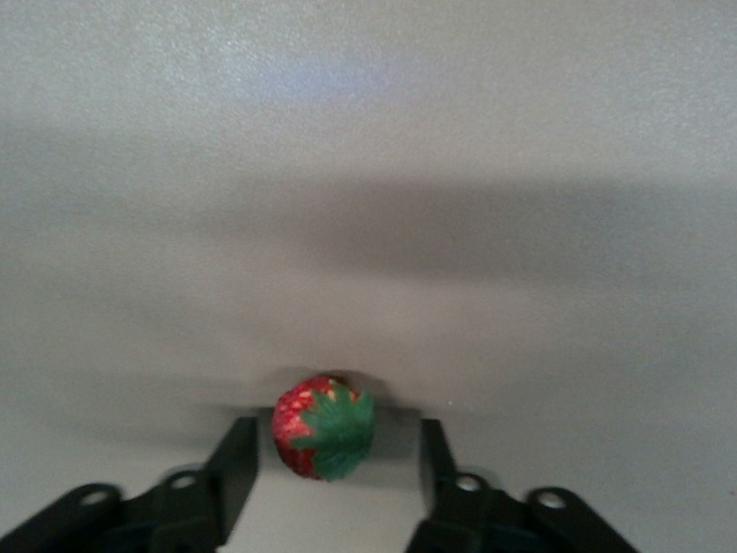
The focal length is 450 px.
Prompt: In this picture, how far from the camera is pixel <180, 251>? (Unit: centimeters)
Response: 14.2 cm

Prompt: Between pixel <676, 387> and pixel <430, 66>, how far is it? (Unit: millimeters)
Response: 134 mm

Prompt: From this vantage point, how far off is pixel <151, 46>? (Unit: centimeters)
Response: 12.4 cm

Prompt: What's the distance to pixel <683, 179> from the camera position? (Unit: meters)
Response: 0.131 m

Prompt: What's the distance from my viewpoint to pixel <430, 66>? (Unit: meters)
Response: 0.124 m

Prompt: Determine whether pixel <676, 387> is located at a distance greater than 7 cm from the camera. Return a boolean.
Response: True

